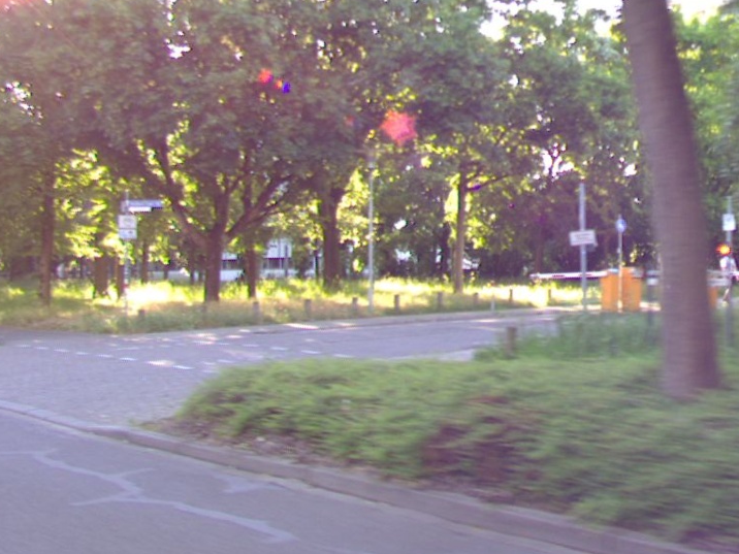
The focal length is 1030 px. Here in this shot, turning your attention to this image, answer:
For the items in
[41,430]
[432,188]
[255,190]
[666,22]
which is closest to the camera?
[666,22]

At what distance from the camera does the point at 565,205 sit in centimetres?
4103

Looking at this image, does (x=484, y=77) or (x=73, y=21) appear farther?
(x=484, y=77)

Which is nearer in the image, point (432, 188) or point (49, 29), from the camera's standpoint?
point (49, 29)

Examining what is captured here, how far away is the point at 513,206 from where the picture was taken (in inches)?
1853

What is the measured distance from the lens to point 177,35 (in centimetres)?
2407

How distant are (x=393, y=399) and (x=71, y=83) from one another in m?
18.6

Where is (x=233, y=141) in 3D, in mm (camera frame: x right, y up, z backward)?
(-2987, 3052, -25023)

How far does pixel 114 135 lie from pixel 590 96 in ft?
42.0

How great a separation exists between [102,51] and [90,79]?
0.73m

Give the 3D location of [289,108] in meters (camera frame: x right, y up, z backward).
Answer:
(-1.83, 3.98, -25.88)

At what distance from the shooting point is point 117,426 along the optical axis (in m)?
11.5

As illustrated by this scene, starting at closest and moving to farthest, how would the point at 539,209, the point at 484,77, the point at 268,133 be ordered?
the point at 268,133 < the point at 484,77 < the point at 539,209

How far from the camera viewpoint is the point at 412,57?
1056 inches

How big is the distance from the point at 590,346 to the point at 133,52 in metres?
14.4

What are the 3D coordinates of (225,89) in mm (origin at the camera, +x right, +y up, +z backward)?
(-3063, 4064, -24033)

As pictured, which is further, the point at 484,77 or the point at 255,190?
the point at 255,190

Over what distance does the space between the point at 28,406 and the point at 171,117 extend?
12.3 m

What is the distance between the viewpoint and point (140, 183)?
3590 cm

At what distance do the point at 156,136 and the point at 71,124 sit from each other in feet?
9.60

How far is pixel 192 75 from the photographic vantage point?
25.2 metres

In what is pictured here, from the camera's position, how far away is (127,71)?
2396 cm

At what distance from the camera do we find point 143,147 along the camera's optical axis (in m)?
26.0
